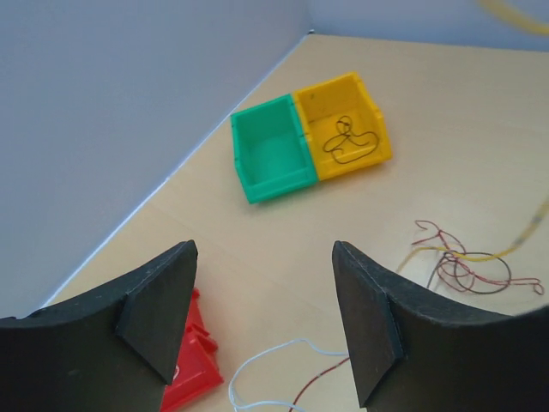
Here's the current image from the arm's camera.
Q1. distance from camera to point x=536, y=88?
A1. about 21.5 inches

Q2. What is the true 3D distance from point x=388, y=227 to point x=536, y=88?
A2. about 14.0 inches

Q3. Quick one: depth of point x=82, y=148?
A3. about 22.2 inches

Q4. What's the distance from my viewpoint to point x=160, y=124?
A4. about 25.9 inches

Q5. Is point x=285, y=258 or point x=339, y=365 the nearer one?
A5. point x=339, y=365

Q6. What distance separates point x=388, y=227 from the camera?
A6. about 19.0 inches

